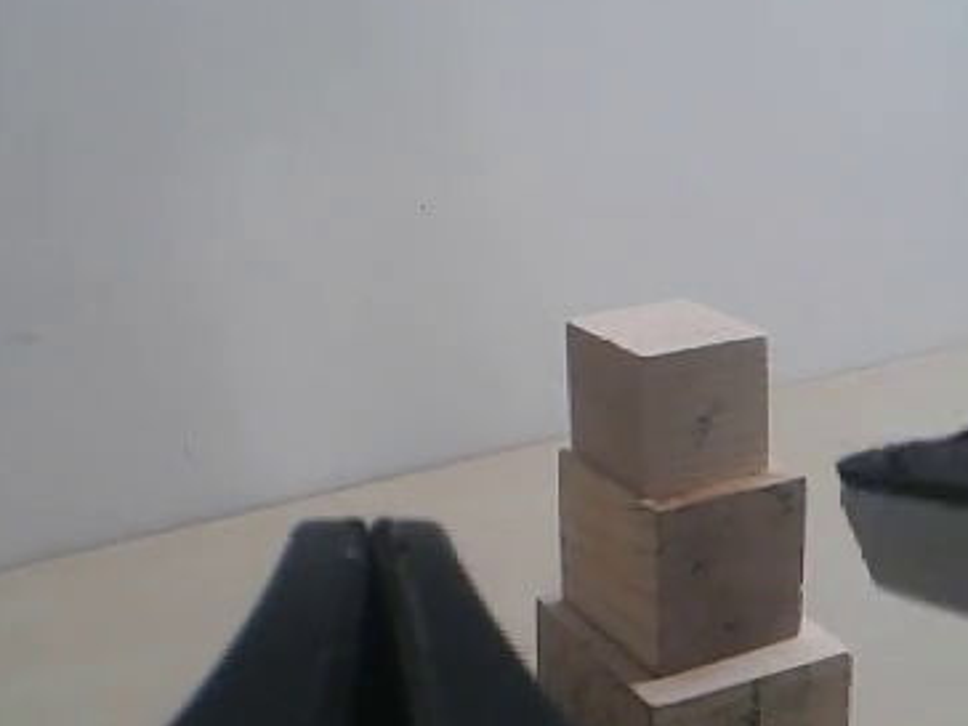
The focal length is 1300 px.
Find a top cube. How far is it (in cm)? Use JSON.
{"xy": [671, 376], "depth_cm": 42.3}
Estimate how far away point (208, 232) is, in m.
0.721
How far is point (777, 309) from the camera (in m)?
0.902
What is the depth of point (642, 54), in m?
0.809
